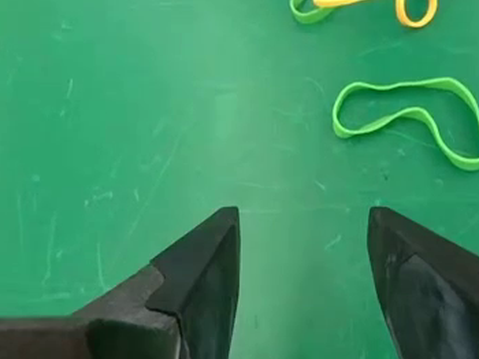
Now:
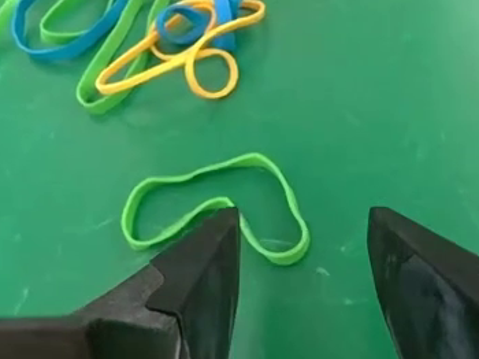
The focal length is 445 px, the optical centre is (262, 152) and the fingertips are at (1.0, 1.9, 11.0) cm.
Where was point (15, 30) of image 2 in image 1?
out of view
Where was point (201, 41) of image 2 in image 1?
out of view
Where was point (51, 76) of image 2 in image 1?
out of view
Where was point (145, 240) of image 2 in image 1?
[352, 129]
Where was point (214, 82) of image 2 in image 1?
[416, 13]
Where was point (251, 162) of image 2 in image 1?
[443, 85]
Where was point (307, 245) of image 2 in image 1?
out of view
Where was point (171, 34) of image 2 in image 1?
out of view
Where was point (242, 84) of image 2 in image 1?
[438, 18]
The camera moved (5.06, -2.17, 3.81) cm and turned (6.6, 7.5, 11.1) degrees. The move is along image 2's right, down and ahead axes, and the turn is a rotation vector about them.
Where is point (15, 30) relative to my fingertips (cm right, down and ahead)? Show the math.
Same point in image 1: out of view, so can't triangulate
Depth ≈ 21.1 cm
Right of the camera ≈ -11.9 cm
Down from the camera ≈ -5.8 cm
Offset = (right, down, depth) - fingertips = (-11.9, -5.8, 21.1) - (1.0, 1.9, 11.0) = (-12.9, -7.7, 10.1) cm
Between the fingers? no
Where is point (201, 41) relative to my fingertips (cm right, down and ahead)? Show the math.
Same point in image 1: out of view, so can't triangulate
Depth ≈ 17.5 cm
Right of the camera = (x - centre x) × depth / focal length = (201 - 262) × 17.5 / 445 = -2.4 cm
Down from the camera = (y - centre y) × depth / focal length = (41 - 152) × 17.5 / 445 = -4.4 cm
Offset = (right, down, depth) - fingertips = (-2.4, -4.4, 17.5) - (1.0, 1.9, 11.0) = (-3.4, -6.3, 6.5) cm
Between the fingers? no
